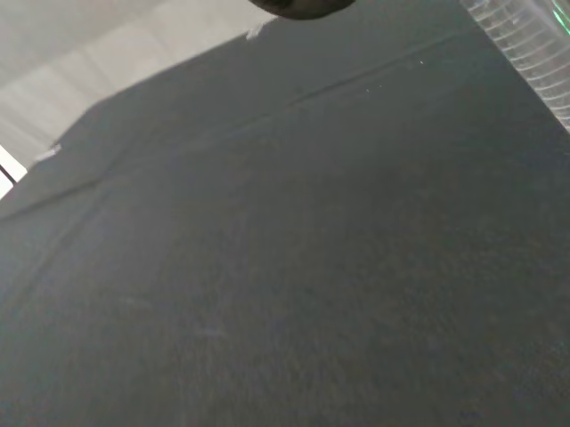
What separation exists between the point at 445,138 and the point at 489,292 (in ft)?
0.425

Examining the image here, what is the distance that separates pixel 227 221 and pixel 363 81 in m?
0.173

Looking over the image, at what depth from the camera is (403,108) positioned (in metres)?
0.381

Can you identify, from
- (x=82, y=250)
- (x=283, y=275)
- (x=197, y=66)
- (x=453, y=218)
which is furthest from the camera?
(x=197, y=66)

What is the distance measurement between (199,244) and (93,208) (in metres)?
0.201

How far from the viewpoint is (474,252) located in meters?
0.244

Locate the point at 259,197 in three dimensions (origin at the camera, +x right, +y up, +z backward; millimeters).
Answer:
(-20, 12, -384)

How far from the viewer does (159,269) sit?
372 mm

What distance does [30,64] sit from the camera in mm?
1859

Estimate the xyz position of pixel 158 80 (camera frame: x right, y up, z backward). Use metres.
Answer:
(-0.195, 0.202, -0.823)

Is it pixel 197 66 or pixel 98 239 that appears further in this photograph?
pixel 197 66

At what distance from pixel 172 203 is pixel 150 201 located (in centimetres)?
3.6

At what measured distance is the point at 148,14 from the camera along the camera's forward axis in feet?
5.566

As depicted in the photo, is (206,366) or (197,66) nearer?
(206,366)

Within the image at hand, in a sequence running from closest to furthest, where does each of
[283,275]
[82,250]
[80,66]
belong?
[283,275] → [82,250] → [80,66]

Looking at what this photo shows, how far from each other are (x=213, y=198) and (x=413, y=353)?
0.779 feet

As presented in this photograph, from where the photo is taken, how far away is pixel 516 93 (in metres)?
0.328

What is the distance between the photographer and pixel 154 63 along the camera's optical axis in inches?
70.78

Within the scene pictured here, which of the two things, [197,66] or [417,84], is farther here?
[197,66]

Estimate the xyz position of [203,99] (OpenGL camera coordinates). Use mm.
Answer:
(-98, 135, -636)

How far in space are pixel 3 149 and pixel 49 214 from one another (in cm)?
176.4

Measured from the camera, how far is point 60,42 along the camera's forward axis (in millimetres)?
1791

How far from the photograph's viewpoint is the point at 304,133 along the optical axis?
42.9 centimetres
